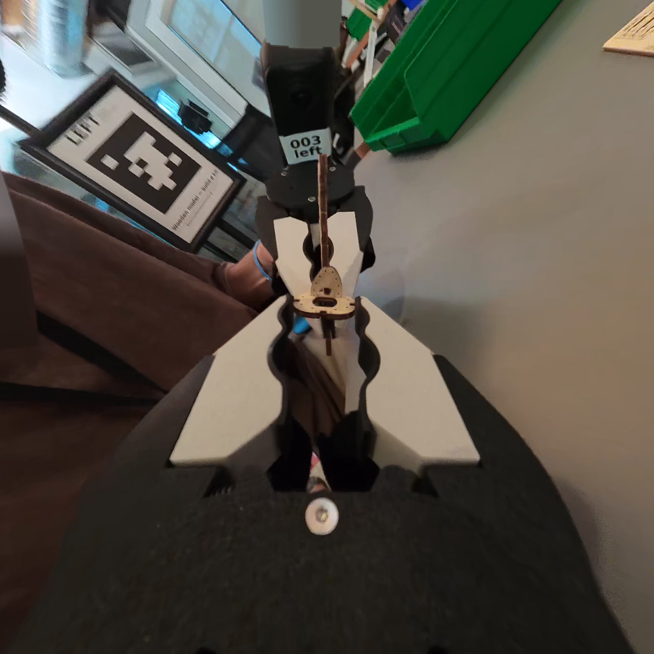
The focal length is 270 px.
### Range to the spot at (x=529, y=321) (inches)? Just the number.
6.8

### Compute the depth of the spot at (x=214, y=404) in camera coordinates. [inches] Just the number.
3.0

### Please tell me the depth of the spot at (x=483, y=258) as seen from the camera. [inches] Just the number.
8.9

### how far away is the spot at (x=641, y=510) from the camera in this shot
[inches] Just the number.
4.2

### From the camera's viewpoint, is the spot at (x=630, y=518) closer in than the spot at (x=470, y=98)?
yes

